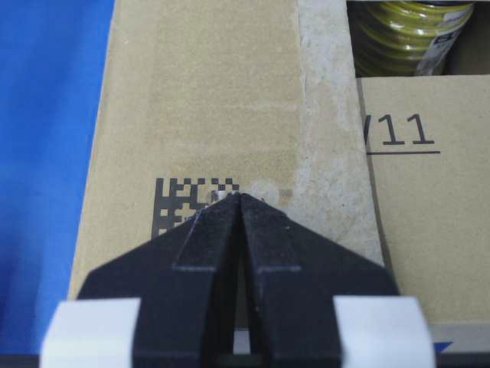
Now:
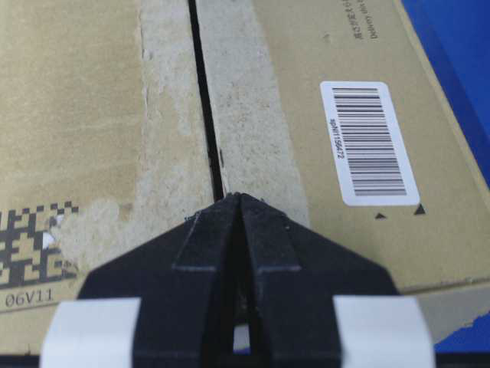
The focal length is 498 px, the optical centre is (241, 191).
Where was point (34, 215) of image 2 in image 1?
[195, 186]
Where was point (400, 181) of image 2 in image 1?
out of view
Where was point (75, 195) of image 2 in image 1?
[235, 173]
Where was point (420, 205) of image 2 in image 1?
out of view
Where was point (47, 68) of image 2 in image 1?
[205, 41]
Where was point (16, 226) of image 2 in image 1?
[178, 195]
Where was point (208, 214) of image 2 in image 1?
on the gripper
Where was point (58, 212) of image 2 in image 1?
[219, 187]
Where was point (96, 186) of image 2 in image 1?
[256, 168]
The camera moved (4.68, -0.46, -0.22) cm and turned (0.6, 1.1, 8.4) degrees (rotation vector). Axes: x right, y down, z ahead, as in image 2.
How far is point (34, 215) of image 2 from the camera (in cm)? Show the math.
In image 1: (195, 186)
Lens distortion: small
With the camera's turn undone = (195, 186) rotated by (-0.6, -1.1, -8.4) degrees = (186, 199)
Parallax in x = 186 - 34 = 152 px
Pixels from centre = 186 - 241 = -55 px
Depth = (focal length * move right - pixels from centre * move ahead) / parallax = (498 * 4.68 - (-55) * (-0.22)) / 152 = (2330.64 - 12.1) / 152 = 2318.54 / 152 = 15.3 cm
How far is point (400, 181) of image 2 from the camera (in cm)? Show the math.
In image 1: out of view, so can't triangulate
Estimated depth: about 16.3 cm
